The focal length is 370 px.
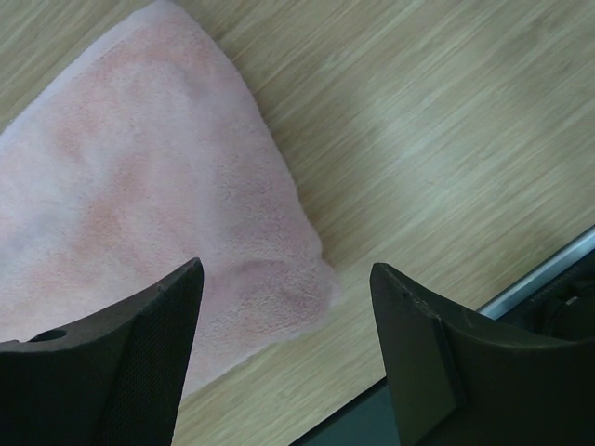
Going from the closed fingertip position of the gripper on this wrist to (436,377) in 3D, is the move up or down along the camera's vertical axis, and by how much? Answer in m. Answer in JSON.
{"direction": "down", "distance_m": 0.017}

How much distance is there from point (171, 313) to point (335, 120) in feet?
0.474

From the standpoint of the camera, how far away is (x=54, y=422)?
5.8 centimetres

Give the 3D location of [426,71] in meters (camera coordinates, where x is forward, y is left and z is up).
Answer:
(0.202, -0.071, 0.086)

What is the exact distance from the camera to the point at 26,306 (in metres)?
0.200

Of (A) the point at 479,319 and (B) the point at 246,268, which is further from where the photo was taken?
(B) the point at 246,268

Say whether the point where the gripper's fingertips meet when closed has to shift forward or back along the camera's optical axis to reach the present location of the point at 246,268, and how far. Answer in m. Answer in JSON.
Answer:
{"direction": "forward", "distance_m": 0.039}

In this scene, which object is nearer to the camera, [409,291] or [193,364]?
[409,291]

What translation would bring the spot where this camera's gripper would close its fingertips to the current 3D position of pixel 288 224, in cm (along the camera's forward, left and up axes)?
(3.9, 0.2, 1.9)

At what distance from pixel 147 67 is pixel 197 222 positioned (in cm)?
8.2

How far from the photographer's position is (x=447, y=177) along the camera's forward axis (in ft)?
0.696

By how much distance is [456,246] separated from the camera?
0.219 metres

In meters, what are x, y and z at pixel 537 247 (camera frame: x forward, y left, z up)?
(0.218, -0.145, -0.014)

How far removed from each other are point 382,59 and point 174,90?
114 millimetres

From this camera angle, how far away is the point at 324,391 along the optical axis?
0.775 feet

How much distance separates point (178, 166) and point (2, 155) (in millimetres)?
92

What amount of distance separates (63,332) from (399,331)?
0.291 feet

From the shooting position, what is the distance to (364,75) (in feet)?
0.667

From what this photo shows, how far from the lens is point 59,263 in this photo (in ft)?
0.648

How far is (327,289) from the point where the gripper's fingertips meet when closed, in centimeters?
4.8

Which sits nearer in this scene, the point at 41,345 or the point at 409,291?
the point at 41,345

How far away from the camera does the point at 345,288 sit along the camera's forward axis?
22.4cm

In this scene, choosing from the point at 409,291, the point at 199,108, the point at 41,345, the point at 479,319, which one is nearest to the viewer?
the point at 41,345

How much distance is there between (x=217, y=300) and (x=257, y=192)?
6.0 centimetres

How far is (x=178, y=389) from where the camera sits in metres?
0.115

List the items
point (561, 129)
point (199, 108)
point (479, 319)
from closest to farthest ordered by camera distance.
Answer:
point (479, 319), point (199, 108), point (561, 129)

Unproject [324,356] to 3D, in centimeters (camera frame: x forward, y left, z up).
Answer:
(23.2, -1.7, -8.4)
